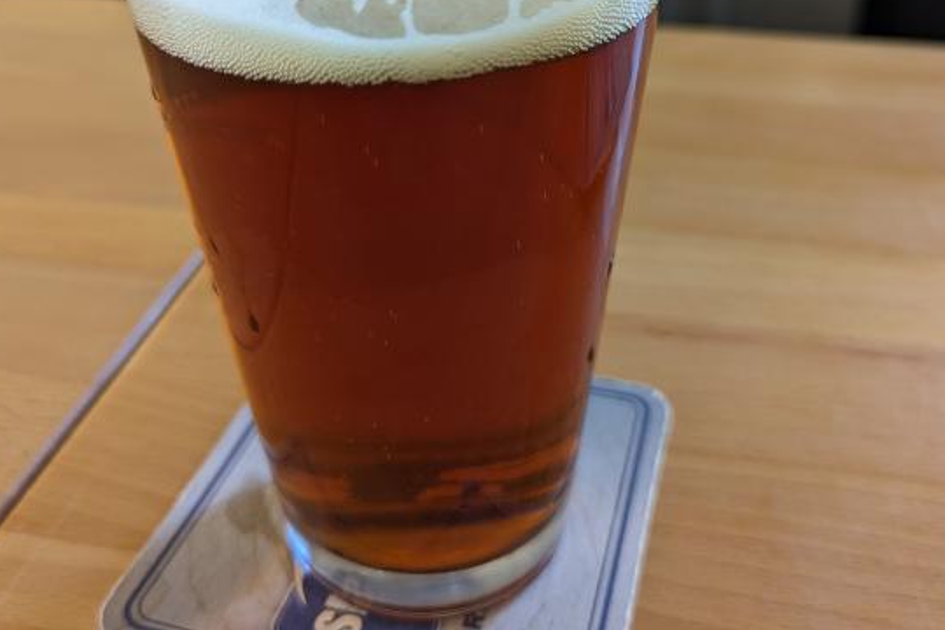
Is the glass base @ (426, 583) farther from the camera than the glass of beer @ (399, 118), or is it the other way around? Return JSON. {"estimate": "glass base"}
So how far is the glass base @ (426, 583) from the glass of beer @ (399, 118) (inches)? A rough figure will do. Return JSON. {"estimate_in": 4}
